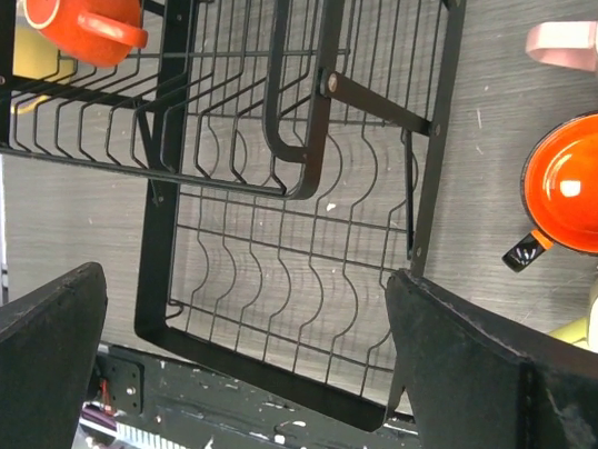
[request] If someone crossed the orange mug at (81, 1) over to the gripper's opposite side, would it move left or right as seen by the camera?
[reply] right
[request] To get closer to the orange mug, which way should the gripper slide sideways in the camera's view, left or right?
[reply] left
